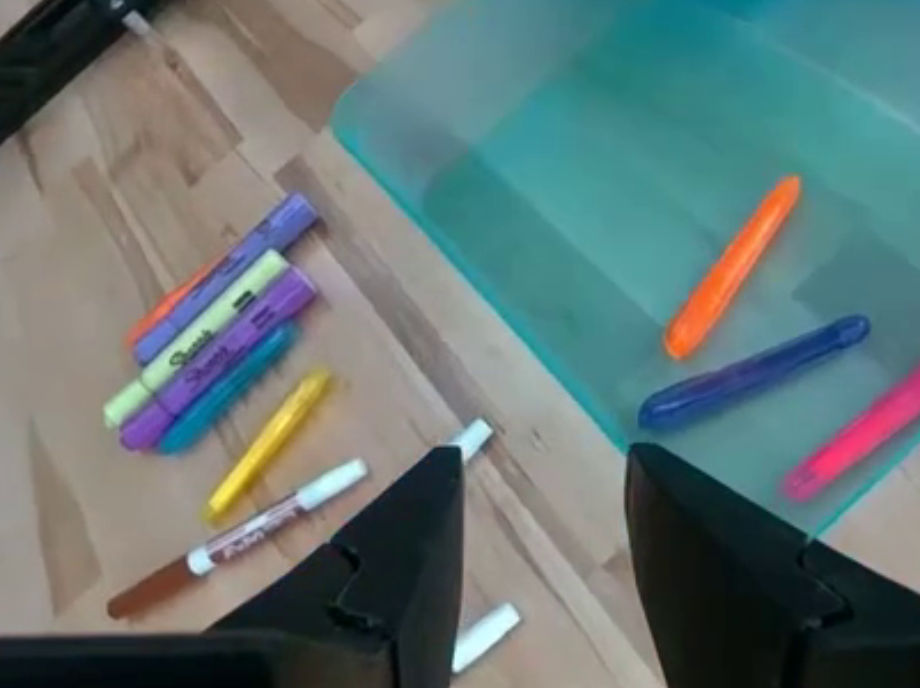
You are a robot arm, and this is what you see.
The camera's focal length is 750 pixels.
For someone standing behind the camera and looking the same way, is the orange marker @ (710, 299) to their right or left?
A: left
B: right
Answer: B: right
Facing the lens head-on, would the blue marker @ (705, 393) be off to your right or left?
A: right
B: left
Answer: B: left
